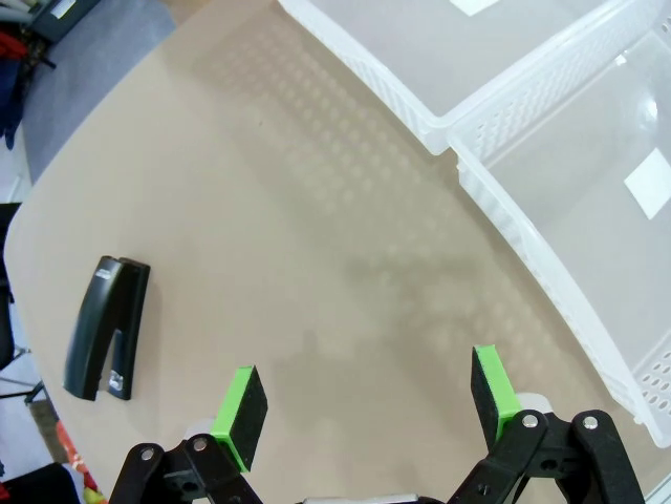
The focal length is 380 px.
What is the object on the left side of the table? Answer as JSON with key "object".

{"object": "stapler"}

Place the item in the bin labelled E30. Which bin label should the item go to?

bin E30

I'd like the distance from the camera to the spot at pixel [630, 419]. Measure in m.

0.198

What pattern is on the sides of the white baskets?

rows of small holes

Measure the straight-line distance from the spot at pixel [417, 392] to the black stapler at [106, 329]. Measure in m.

0.229

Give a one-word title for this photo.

Workspace

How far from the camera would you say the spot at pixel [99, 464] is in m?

0.285

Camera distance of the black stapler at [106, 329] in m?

0.247

